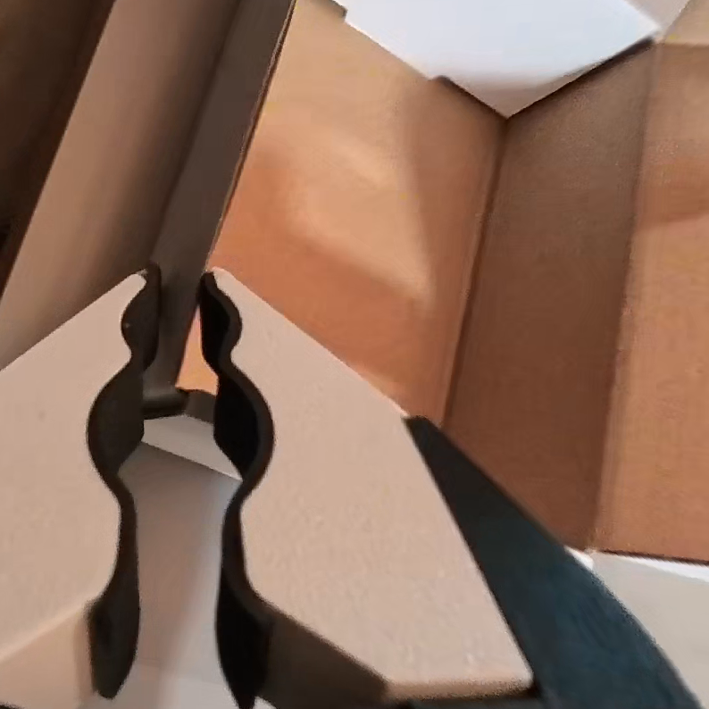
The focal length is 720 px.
> What's the z-distance of pixel column 416, row 578 from the camera? [mm] Format: JSON
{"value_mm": 77}
> Estimate how far from the lens pixel column 679, row 437 is. [mm] Format: JSON
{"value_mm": 178}
> Range to pixel column 185, row 543? [mm] Format: JSON
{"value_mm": 173}
> Report the depth value at pixel column 212, row 29. [mm] Format: JSON
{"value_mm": 198}
> depth from camera for pixel column 548, row 321
[mm] Format: JSON
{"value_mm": 210}
> Tell me how far into the scene pixel column 703, row 195 sits, measured from the camera. [mm] Format: JSON
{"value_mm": 199}
